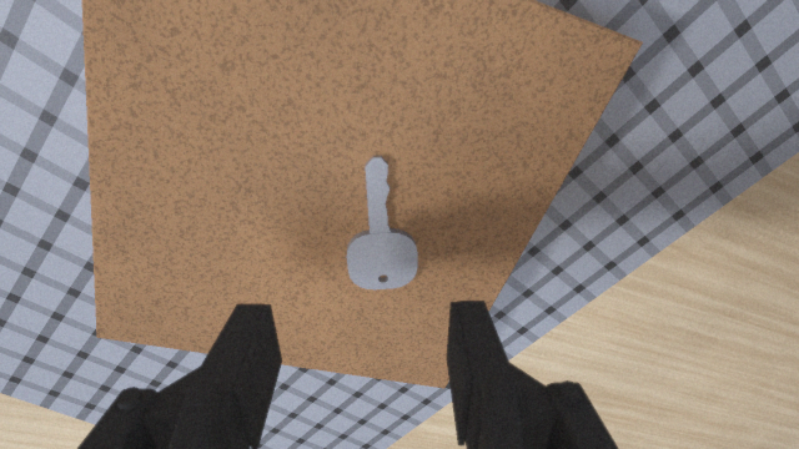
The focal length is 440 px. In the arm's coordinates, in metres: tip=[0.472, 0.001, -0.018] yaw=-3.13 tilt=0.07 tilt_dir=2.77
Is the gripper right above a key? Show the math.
Key: at (381, 240)
Going straight down, the gripper lands at: (362, 249)
Error right in the image ~ 0.007 m
Error up in the image ~ 0.004 m
Image right, in the arm's axes = (cos(yaw), sin(yaw)) = (cos(-3.13), sin(-3.13)) = (-1.000, -0.012)
Image up, in the arm's axes = (-sin(yaw), cos(yaw)) = (0.012, -1.000)
Move = error right * image right + error up * image up = 0.007 * (-1.000, -0.012) + 0.004 * (0.012, -1.000) = (-0.007, -0.004) m
Goal = tip + move = (0.472, 0.001) + (-0.007, -0.004) = (0.465, -0.003) m
Length of the move = sqrt((-0.007)**2 + (-0.004)**2) = 0.008 m
Lined up (within 0.02 m)? 0.008 < 0.02, so yes
